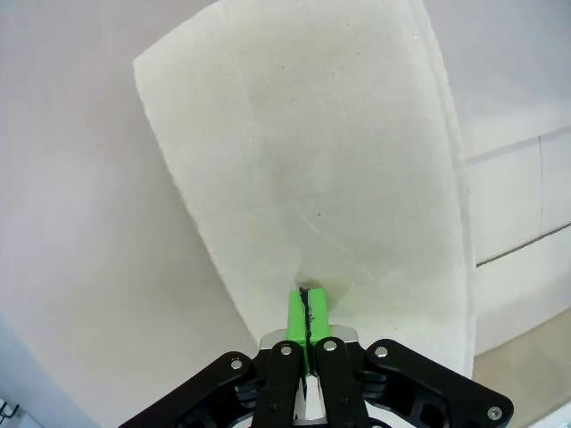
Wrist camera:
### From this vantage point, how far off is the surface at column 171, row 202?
21.9 cm

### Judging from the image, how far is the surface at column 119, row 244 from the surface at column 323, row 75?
20.1 cm

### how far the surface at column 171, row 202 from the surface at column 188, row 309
9.5 cm

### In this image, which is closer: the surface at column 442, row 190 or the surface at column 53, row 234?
the surface at column 442, row 190

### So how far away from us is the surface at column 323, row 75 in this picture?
11.9 cm

